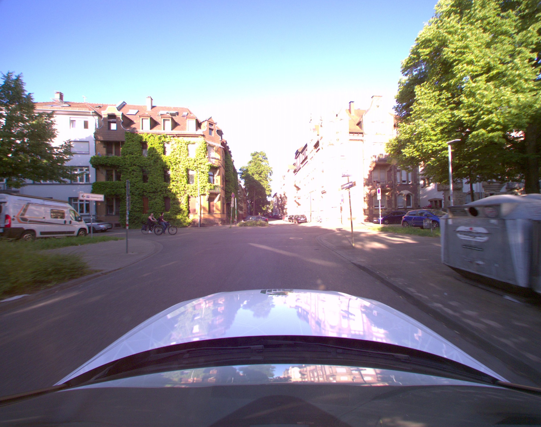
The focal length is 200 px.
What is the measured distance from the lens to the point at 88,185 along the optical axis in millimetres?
24070

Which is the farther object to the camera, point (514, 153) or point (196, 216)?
point (196, 216)

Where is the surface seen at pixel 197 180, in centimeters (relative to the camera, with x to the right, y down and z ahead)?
(-948, -387, 2498)

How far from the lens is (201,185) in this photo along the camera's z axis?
82.1ft

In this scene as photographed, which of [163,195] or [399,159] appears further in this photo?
[163,195]

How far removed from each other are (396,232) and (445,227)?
30.3ft

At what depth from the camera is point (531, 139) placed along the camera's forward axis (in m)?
11.3

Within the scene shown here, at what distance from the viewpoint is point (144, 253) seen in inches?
329

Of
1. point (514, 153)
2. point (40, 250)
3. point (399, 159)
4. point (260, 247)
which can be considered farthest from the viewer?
point (399, 159)

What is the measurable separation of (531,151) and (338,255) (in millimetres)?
13748

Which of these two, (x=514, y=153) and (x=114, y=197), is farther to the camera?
(x=114, y=197)

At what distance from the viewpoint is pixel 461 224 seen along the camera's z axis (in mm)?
3809

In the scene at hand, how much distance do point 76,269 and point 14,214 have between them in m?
9.27

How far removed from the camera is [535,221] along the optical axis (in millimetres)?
2684

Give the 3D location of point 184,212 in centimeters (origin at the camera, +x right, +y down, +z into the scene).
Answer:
(-1104, 1, 2478)

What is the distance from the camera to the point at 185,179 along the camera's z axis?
81.6ft

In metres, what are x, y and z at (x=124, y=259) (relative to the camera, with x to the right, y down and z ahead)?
(-5.27, 1.65, 7.13)

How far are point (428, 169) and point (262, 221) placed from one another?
61.8 ft

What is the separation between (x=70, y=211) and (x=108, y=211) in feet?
45.5

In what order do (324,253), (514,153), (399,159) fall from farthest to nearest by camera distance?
(399,159) → (514,153) → (324,253)

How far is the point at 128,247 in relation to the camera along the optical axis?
987 cm

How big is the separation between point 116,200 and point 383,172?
3488 cm

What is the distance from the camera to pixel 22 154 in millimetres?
13601
